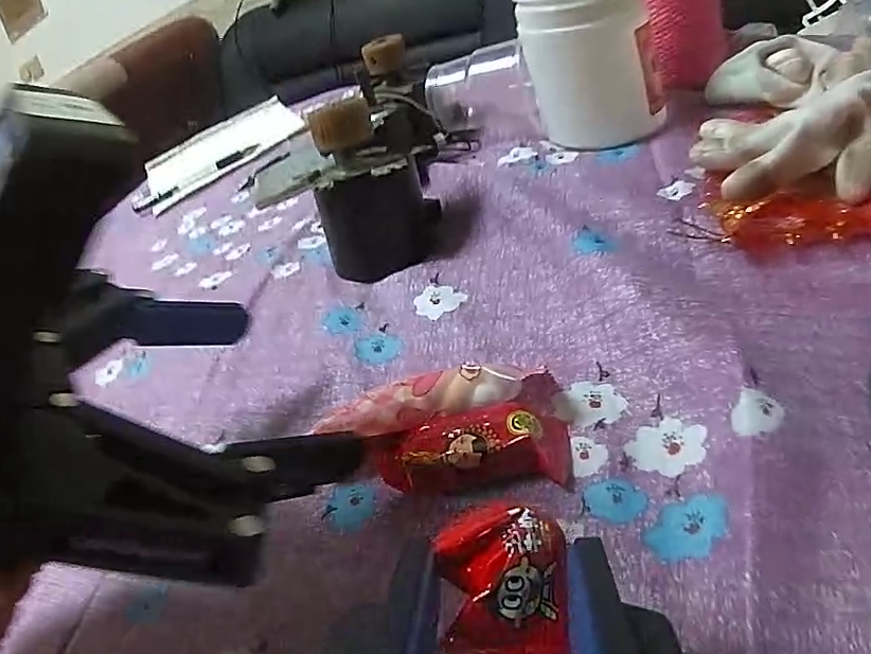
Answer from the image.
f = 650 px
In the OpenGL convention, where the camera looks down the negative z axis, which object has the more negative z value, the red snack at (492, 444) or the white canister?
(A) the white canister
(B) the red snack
(A)
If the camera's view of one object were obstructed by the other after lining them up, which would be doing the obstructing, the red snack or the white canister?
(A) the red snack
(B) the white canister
(A)
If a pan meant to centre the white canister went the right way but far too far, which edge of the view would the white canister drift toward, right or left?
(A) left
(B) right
(A)
